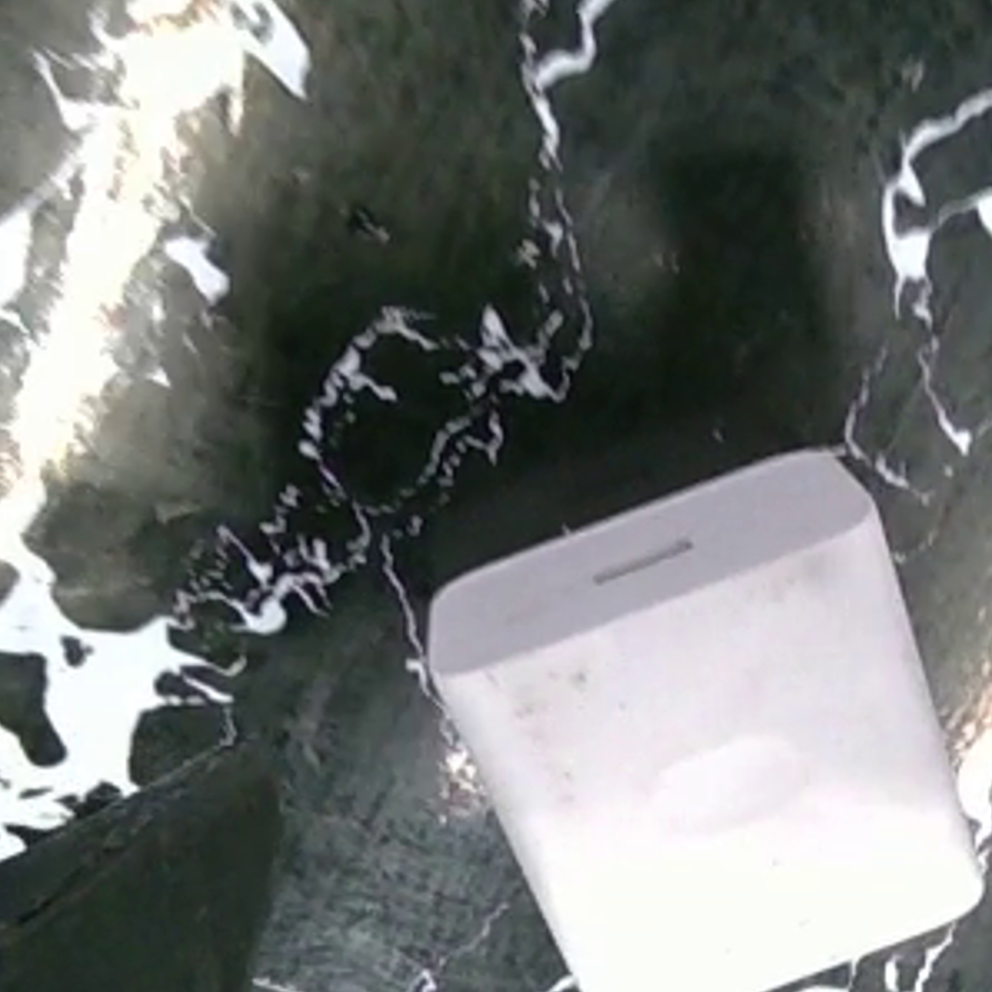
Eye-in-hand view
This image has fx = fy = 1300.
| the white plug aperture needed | 2.0 in. |
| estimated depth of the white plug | 5.8 in. |
